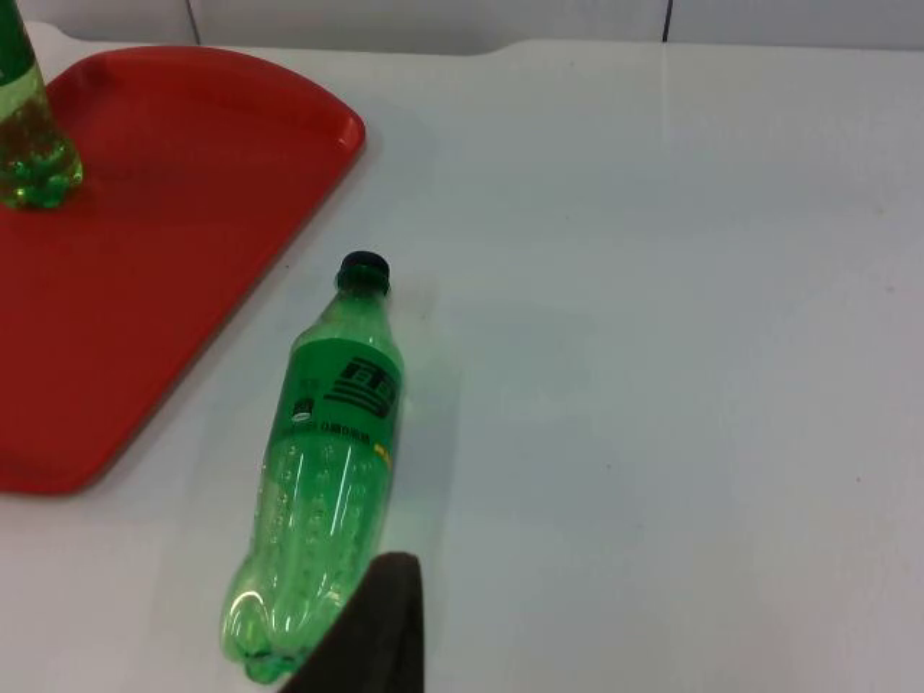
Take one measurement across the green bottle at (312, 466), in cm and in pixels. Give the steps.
Actual span ≈ 6.0 cm
Endpoints: (265, 454), (388, 486)
Span in the image = √((388 - 265)² + (486 - 454)²) = 127 px
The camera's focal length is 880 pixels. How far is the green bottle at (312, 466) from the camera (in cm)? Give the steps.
Distance = focal length · actual span / span in the image = 880 · 6.0 / 127 = 41.6 cm
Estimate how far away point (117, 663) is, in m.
0.401
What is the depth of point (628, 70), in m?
0.699
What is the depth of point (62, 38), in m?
0.748
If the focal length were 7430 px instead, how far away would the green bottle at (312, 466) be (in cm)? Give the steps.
Distance = focal length · actual span / span in the image = 7430 · 6.0 / 127 = 351.0 cm
